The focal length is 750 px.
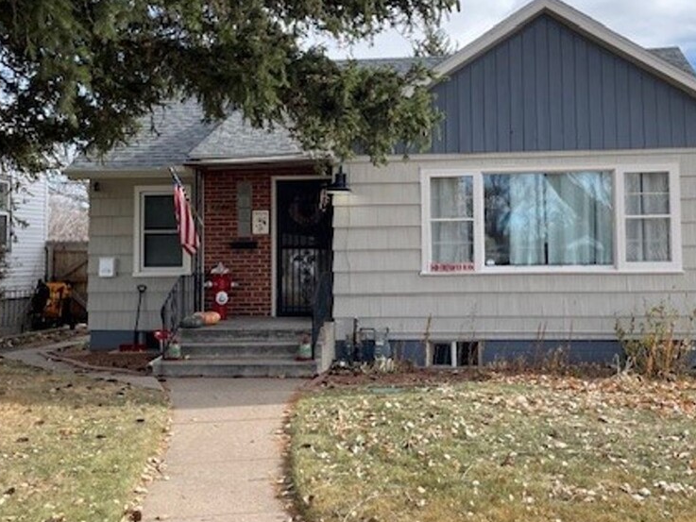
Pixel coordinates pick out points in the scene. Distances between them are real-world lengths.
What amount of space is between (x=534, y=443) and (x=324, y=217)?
6.78 metres

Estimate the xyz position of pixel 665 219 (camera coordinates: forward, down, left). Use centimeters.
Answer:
(1011, -57, -439)

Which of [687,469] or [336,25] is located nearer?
[687,469]

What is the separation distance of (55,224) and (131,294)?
26.3 m

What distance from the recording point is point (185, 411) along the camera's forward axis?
26.7ft

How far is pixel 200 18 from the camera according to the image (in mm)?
6840

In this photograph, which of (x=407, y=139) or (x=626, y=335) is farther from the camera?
(x=626, y=335)

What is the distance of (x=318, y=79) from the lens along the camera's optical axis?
774 cm

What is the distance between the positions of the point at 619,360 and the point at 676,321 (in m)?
0.95

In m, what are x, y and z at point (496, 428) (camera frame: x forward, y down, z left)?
(6.67, 1.48, -1.32)

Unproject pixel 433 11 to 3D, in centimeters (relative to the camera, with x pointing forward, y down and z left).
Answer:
(790, -266, -92)

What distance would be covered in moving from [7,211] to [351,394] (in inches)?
507

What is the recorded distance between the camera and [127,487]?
18.1 ft

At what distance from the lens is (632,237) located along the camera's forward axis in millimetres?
10206

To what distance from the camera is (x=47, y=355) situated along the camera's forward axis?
13.0 m

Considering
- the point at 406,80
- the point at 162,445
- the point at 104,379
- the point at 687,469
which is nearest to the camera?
the point at 687,469

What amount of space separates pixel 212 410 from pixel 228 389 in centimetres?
109

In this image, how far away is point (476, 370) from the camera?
33.8 feet

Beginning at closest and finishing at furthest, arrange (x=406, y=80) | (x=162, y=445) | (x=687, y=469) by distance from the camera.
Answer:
(x=687, y=469), (x=162, y=445), (x=406, y=80)

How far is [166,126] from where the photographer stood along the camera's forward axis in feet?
46.8

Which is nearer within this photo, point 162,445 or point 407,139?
point 162,445

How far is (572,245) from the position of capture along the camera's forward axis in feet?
34.1

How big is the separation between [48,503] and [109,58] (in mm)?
4473
